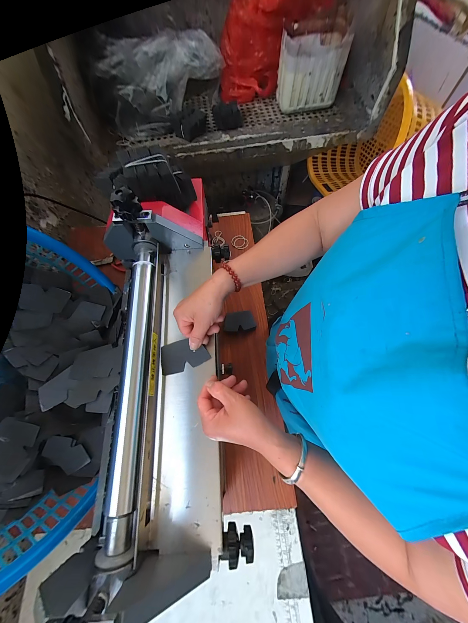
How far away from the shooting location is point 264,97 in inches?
34.18

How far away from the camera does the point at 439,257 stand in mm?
146

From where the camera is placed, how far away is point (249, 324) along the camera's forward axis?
22.89 inches

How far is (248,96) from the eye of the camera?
847 mm

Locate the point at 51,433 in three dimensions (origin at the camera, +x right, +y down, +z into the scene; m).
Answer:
(-0.336, 0.224, 0.401)

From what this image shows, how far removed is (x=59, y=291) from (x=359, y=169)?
5.076 ft

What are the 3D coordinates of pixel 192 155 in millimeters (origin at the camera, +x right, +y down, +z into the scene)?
(-142, -538, 751)

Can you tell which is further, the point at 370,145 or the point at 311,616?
the point at 370,145

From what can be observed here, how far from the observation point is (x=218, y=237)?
2.378 ft

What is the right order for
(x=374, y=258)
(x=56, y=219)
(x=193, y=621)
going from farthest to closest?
(x=56, y=219) → (x=193, y=621) → (x=374, y=258)

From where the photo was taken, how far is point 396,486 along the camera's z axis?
15.2 centimetres

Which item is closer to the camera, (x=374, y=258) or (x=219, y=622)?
(x=374, y=258)

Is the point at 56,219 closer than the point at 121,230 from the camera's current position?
No

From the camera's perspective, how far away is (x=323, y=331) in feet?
0.692

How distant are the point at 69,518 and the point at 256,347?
0.474 metres

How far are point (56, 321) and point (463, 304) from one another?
0.633m

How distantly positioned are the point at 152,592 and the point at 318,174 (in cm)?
156.4

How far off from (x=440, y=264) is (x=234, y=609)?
2.133ft

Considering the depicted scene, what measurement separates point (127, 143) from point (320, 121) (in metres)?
0.689

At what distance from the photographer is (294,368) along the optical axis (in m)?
0.280

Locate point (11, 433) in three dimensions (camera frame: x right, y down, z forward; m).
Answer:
(-0.397, 0.217, 0.389)

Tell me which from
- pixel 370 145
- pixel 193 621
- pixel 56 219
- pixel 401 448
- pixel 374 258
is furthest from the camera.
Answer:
pixel 370 145

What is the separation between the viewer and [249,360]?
56.1 cm
